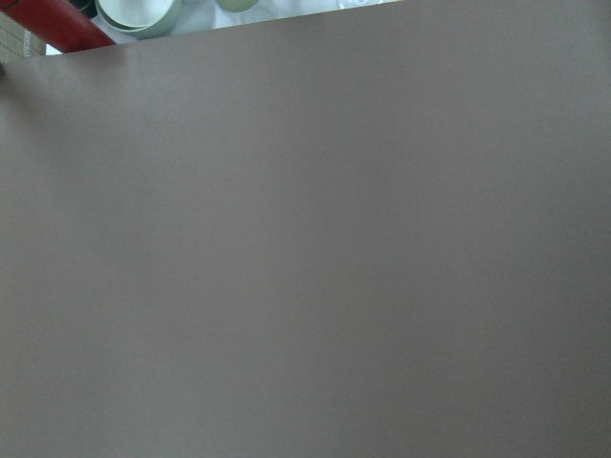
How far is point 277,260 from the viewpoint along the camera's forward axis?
48.8 cm

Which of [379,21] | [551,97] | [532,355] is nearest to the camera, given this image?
[532,355]

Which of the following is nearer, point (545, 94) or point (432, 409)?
point (432, 409)

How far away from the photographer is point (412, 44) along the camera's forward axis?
20.30 inches

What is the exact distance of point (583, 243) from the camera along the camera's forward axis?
0.45 meters

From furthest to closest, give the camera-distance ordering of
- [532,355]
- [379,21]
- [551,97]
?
[379,21] > [551,97] > [532,355]

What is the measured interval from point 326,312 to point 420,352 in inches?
4.10

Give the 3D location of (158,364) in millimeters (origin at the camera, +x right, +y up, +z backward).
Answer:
(-161, -147, -488)

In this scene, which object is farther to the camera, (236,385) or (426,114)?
(426,114)

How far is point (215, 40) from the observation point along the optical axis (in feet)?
1.82

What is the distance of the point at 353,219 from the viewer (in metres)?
0.49

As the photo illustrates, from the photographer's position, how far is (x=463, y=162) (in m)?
0.49

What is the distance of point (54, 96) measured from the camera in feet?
1.87

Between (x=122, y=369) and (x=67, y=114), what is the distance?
1.067 feet

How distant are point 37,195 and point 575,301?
2.039 ft

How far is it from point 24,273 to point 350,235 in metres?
0.39

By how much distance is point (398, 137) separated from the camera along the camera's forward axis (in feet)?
1.64

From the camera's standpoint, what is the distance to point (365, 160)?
499 millimetres

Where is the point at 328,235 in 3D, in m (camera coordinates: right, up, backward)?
(0.025, -0.004, -0.487)

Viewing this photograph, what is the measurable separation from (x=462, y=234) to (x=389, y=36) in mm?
247

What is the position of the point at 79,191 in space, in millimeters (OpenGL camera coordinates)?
(-274, 49, -538)

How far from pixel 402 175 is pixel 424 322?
0.16 metres
